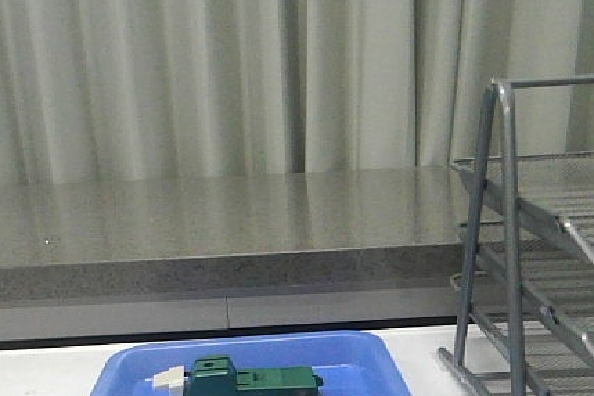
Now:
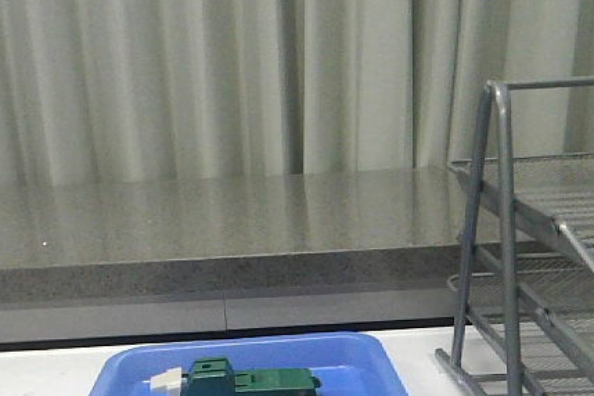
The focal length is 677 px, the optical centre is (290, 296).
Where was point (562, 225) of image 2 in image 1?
[567, 223]
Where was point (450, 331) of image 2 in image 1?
[453, 330]
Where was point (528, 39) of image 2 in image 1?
[530, 38]
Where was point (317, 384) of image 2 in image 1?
[320, 382]
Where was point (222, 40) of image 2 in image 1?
[223, 39]
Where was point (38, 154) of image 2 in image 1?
[39, 153]
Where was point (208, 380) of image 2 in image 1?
[210, 378]
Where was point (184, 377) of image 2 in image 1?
[186, 375]
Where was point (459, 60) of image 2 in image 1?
[461, 59]
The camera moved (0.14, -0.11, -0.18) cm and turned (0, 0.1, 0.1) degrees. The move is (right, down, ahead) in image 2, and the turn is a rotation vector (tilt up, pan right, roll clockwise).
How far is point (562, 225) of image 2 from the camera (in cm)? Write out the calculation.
Same point in image 1: (567, 223)
Lens distortion: small
Corrected for the turn = (567, 223) rotated by (0, -0.1, -0.1) degrees = (565, 223)
Shift in x = 565 - 562 = 3 px, too small to triangulate
Depth: about 39.5 cm
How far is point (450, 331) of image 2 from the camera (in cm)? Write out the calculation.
Same point in image 1: (453, 330)
Lens distortion: small
Corrected for the turn = (453, 330) rotated by (0, -0.1, -0.1) degrees = (452, 330)
Shift in x = 452 - 450 = 2 px, too small to triangulate
Depth: about 74.7 cm
